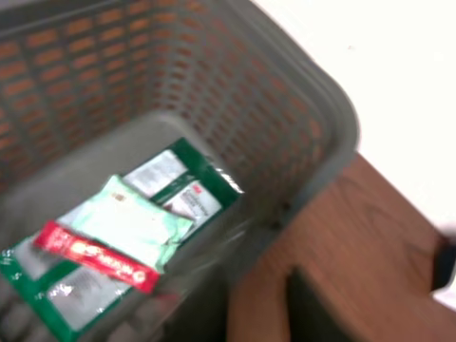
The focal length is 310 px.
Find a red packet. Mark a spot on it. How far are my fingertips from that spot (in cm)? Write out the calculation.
Where the fingertips would meet: at (250, 280), depth: about 9.5 cm
Red packet: at (56, 238), depth: about 39.1 cm
Forward = object depth - fingertip depth = 39.1 - 9.5 = 29.6 cm
Right of the fingertips: about -25.1 cm
Down from the fingertips: about 5.3 cm
Total distance = sqrt(forward^2 + right^2 + down^2) = sqrt(29.6^2 + (-25.1)^2 + 5.3^2) = 39.2 cm
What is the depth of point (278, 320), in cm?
48.7
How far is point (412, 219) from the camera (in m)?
0.674
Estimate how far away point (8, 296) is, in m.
0.358
